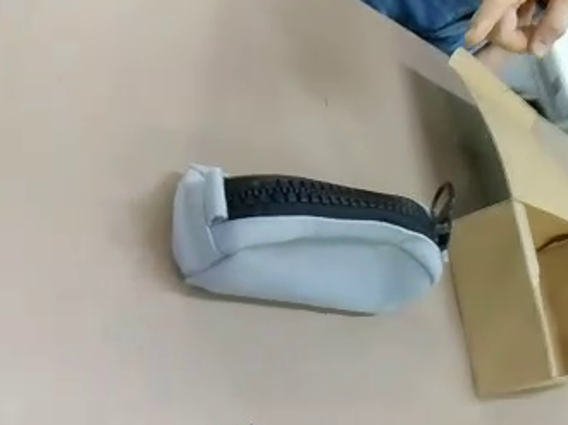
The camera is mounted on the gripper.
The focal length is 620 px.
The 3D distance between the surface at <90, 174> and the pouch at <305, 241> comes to 5.5 in.
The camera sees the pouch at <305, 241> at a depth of 15.0 in.
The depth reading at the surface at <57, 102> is 14.6 in.
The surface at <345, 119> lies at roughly 22.8 in from the camera.
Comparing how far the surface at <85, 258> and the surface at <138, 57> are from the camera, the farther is the surface at <138, 57>.
